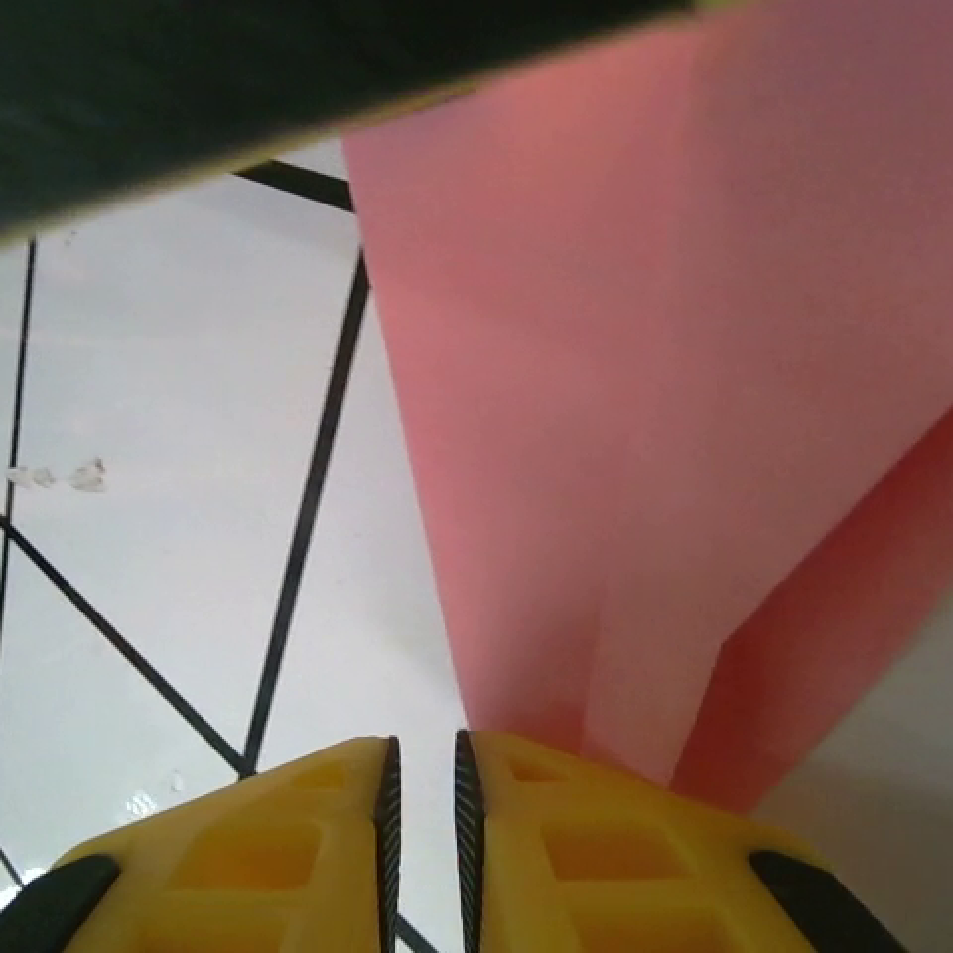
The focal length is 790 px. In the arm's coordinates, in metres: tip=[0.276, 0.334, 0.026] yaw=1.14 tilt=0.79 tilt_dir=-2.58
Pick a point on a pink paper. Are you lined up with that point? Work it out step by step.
Pink paper: pixel (693, 269)
Going straight down, the gripper lands at: (500, 736)
Error right in the picture ≈ 0.026 m
Error up in the picture ≈ 0.057 m
Picture right, in the arm's axes = (cos(yaw), sin(yaw)) = (cos(1.14), sin(1.14)) = (0.418, 0.909)
Picture up, in the arm's axes = (-sin(yaw), cos(yaw)) = (-0.909, 0.418)
Move = error right · picture right + error up · picture up = 0.026 · (0.418, 0.909) + 0.057 · (-0.909, 0.418) = (-0.041, 0.047) m
Goal = tip + move = (0.276, 0.334) + (-0.041, 0.047) = (0.235, 0.381) m
Distance to move = √((-0.041)² + 0.047²) = 0.062 m
Lined up (within 0.02 m)? 0.062 ≥ 0.02, so no
